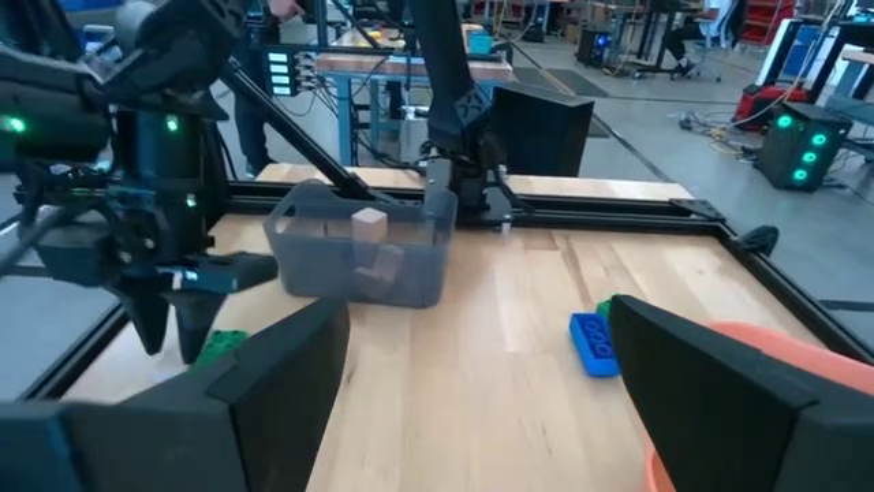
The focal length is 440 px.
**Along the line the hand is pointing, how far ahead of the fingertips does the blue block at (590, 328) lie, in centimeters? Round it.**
27 centimeters forward.

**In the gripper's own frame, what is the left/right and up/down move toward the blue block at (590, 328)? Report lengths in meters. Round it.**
The gripper should go 0.14 meters to the right and 0.17 meters down.

